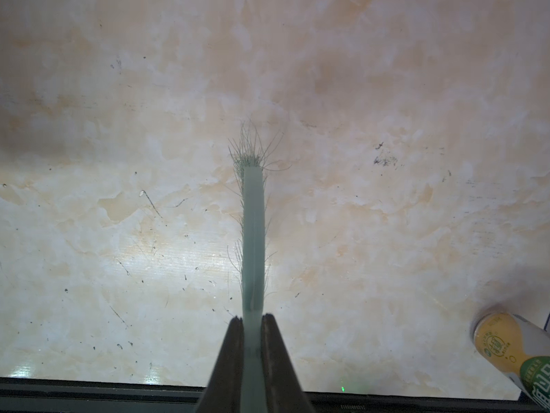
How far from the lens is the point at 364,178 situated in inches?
10.64

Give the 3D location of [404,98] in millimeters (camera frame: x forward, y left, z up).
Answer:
(257, -136, 108)

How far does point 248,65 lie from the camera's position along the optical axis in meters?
0.227

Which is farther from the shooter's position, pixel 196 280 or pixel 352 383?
pixel 352 383

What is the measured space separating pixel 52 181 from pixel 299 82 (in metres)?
0.279

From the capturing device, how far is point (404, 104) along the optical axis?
0.848 feet

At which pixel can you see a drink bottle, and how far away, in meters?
(520, 353), 0.284 meters

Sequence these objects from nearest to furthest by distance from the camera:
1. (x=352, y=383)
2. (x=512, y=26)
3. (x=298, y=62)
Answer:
1. (x=298, y=62)
2. (x=512, y=26)
3. (x=352, y=383)

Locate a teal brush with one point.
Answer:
[253, 232]

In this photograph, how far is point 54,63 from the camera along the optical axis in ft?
0.658

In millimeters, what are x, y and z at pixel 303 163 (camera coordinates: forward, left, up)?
(257, -30, 45)

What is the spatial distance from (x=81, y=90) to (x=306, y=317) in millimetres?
343

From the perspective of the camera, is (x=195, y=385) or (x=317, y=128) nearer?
(x=317, y=128)

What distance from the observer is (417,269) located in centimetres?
30.5

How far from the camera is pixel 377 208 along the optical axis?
0.280m

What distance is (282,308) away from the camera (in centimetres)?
29.2

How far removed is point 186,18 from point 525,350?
47.5 centimetres

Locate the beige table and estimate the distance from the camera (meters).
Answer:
(74,143), 0.218 meters

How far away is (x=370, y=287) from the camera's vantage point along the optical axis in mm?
302

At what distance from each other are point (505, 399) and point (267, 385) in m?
0.485
